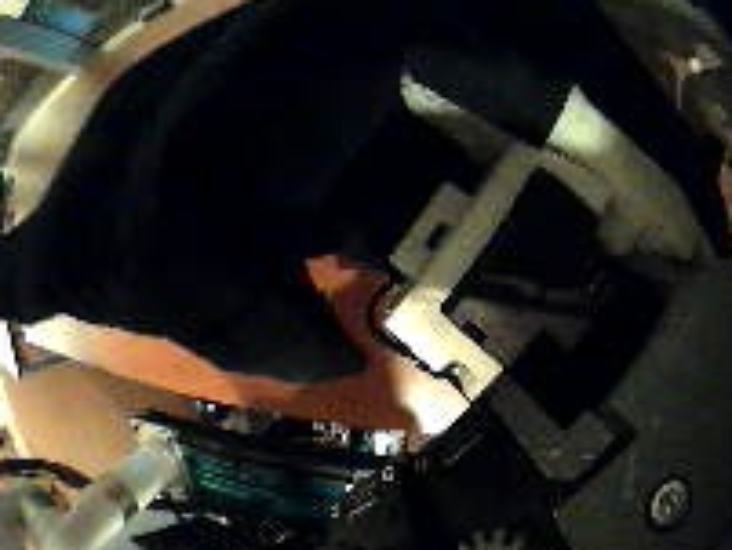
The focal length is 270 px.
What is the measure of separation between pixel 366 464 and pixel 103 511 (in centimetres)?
43.4

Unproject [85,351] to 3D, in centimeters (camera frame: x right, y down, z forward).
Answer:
(-51.6, 13.3, 32.7)

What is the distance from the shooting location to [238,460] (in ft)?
1.19

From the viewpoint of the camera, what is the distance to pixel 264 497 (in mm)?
362

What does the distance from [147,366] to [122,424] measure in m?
1.92

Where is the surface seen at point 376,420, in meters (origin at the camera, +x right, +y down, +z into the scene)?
(0.017, 0.154, 0.272)

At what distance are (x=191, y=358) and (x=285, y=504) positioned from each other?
0.31 meters

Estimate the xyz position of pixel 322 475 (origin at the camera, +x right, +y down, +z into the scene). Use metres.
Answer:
(-0.053, 0.298, 0.343)

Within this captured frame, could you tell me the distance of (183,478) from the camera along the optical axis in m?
0.37

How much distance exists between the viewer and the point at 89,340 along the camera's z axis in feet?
1.06

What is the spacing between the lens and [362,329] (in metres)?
0.27

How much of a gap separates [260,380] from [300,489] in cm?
23.3

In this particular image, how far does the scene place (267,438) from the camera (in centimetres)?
39.0

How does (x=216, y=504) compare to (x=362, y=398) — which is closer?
(x=362, y=398)

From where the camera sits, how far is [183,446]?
14.57 inches

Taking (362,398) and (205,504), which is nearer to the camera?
(362,398)

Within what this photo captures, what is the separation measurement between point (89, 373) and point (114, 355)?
1966 mm

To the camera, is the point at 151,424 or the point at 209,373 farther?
the point at 151,424

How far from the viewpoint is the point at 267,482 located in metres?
0.36

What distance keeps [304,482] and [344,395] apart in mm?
219

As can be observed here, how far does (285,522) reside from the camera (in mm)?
360
